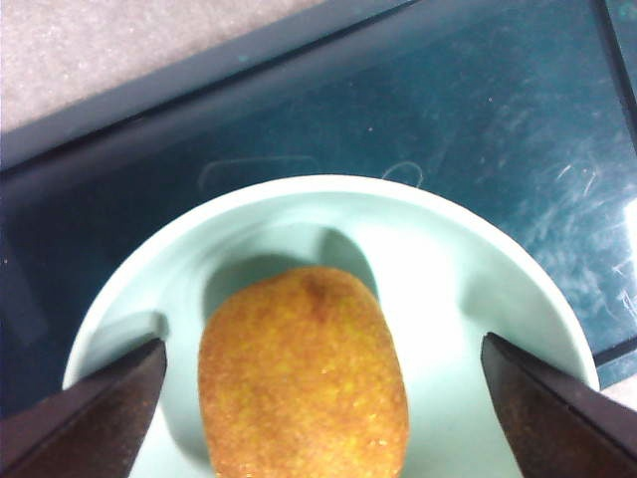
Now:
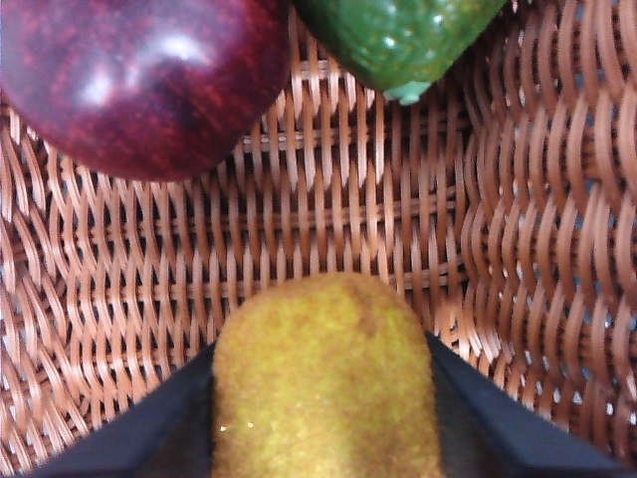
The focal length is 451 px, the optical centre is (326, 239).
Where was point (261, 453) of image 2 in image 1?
moved
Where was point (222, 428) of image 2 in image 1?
moved
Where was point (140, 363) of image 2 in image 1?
out of view
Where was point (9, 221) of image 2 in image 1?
out of view
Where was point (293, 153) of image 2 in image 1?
out of view
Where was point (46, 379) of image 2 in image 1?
out of view
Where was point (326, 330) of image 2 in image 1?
moved
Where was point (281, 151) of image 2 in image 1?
out of view
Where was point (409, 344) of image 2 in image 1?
moved
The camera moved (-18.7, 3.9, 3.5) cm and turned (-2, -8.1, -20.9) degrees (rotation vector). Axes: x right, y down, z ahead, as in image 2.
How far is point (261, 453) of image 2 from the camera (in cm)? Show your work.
Same point in image 1: it moved, so can't triangulate
Depth by eye ~ 8.5 cm
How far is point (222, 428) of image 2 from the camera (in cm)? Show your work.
Same point in image 1: it moved, so can't triangulate
Depth by eye ~ 9.0 cm
